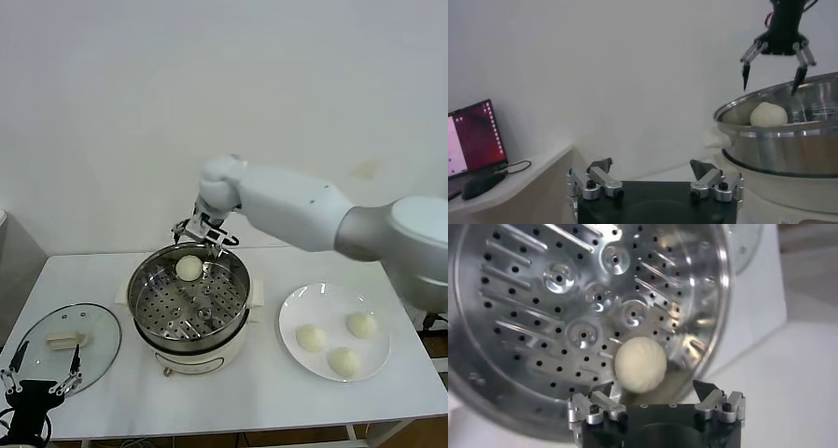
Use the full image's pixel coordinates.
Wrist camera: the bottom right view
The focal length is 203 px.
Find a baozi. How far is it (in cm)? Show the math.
Location: (640, 364)
Opposite edges: (640, 336), (640, 393)
Size in the image = 393 − 336 = 57 px
True size ≈ 7.5 cm
Depth = focal length × true size ÷ size in the image = 203 × 7.5 ÷ 57 = 26.7 cm
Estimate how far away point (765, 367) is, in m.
0.523
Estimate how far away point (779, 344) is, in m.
0.583
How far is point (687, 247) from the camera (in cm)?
28.2
